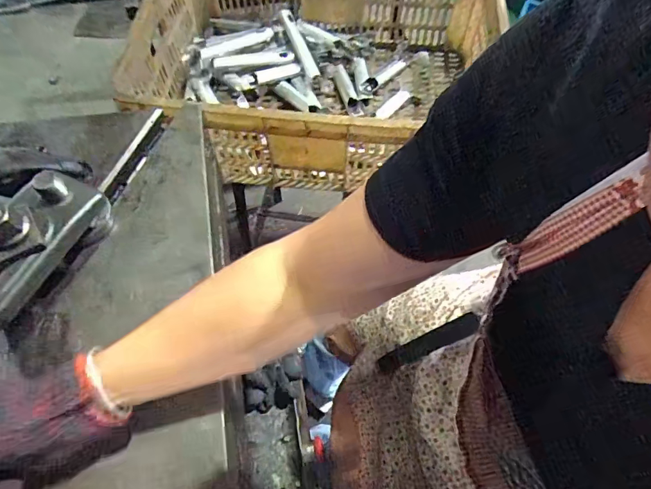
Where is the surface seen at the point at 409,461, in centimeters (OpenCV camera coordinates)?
(10.4, 26.7, 51.4)

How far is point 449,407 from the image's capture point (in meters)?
0.483

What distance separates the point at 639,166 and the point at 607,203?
0.018 m

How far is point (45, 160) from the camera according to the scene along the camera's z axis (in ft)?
1.614

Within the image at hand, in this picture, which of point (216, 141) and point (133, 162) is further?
point (216, 141)

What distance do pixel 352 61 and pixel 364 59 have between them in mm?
23

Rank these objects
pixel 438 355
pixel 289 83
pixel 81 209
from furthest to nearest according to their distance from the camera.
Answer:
pixel 289 83 > pixel 438 355 > pixel 81 209

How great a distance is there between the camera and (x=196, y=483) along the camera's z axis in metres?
0.370

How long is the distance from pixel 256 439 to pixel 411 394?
0.703 ft

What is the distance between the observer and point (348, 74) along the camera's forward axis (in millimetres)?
828

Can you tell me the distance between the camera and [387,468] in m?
0.544

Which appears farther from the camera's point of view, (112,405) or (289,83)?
(289,83)

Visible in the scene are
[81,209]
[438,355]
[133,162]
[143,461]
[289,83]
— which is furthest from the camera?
[289,83]

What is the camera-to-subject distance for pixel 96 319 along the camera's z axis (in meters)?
0.430

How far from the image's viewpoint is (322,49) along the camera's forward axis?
0.852 m

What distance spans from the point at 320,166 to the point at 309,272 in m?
0.416

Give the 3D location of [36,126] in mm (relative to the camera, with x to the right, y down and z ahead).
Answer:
(-358, -145, 529)

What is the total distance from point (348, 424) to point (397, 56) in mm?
707

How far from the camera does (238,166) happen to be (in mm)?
715

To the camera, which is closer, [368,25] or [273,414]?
[273,414]

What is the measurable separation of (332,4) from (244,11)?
17.8 centimetres

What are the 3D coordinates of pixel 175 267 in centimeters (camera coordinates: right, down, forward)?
(-16.5, 2.6, 46.3)

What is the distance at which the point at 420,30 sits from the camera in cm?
84.4
